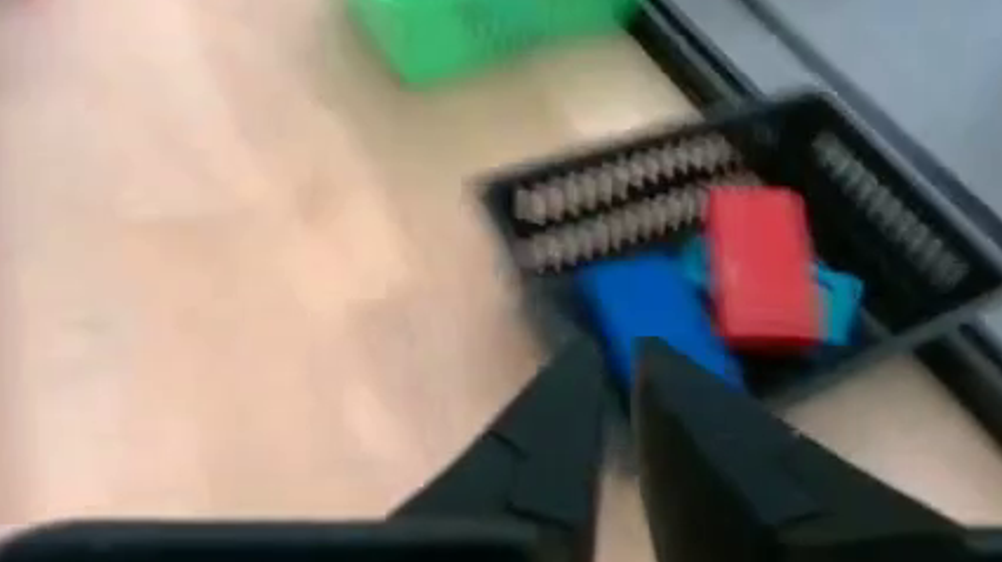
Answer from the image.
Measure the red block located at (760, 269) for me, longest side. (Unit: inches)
About 2.5 inches.

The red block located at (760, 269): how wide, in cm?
About 3.8 centimetres.

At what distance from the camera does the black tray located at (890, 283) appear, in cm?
About 28.9 centimetres.

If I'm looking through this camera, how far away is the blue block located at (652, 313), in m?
About 0.273 metres.

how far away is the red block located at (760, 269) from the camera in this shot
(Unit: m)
About 0.272 metres.

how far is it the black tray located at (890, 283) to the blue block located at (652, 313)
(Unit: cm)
About 9.5 centimetres.

